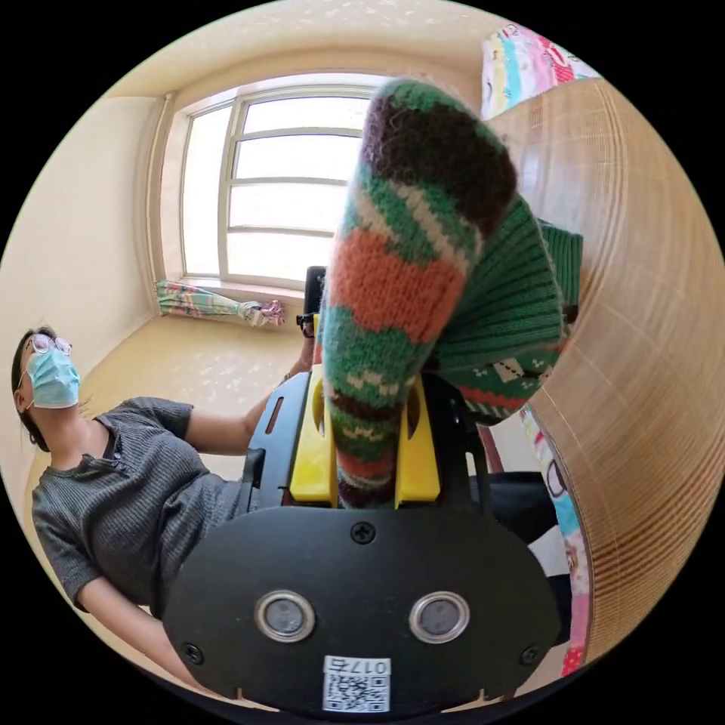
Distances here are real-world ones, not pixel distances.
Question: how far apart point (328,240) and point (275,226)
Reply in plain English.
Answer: Looks like 1.6 ft.

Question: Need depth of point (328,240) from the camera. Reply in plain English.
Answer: Close to 5.2 ft.

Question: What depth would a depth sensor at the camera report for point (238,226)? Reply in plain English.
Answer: I'd estimate 4.8 ft.

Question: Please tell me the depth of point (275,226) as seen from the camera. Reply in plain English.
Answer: Its depth is about 4.9 ft.

